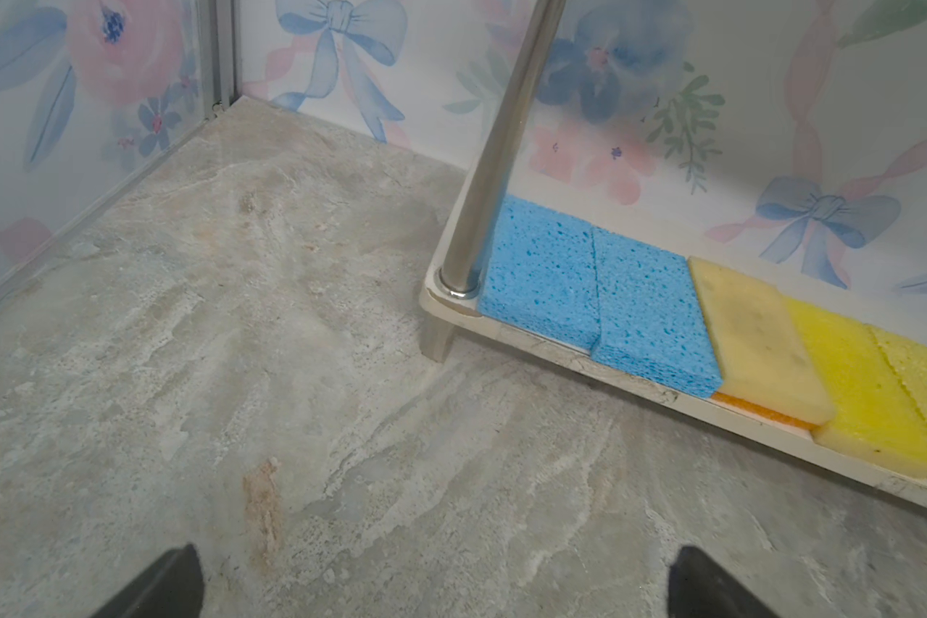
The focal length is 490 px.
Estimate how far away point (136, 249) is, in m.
0.36
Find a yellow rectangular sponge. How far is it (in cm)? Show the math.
Location: (765, 363)
Edge pixels: (712, 263), (784, 415)
Size in pixels = sqrt((784 - 712)^2 + (415 - 263)^2) = 168 px
Physical size ≈ 11.4 cm
Depth = focal length * physical size / size in pixels = 490 * 11.4 / 168 = 33.2 cm
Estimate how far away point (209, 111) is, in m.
0.57
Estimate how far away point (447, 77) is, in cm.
53.4
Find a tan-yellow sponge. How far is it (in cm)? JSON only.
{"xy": [876, 429], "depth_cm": 29.0}
